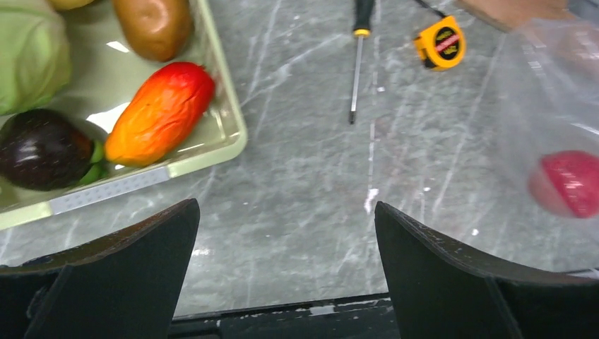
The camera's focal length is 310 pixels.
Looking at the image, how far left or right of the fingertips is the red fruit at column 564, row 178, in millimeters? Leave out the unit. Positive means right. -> 293
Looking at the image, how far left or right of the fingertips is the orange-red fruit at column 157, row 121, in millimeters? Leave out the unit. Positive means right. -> -112
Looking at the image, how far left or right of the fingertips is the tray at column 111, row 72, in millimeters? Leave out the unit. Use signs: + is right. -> -169
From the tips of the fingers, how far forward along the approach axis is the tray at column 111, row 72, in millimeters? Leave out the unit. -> 166
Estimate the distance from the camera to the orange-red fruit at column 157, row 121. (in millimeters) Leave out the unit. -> 250
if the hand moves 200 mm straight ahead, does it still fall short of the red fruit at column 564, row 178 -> No.
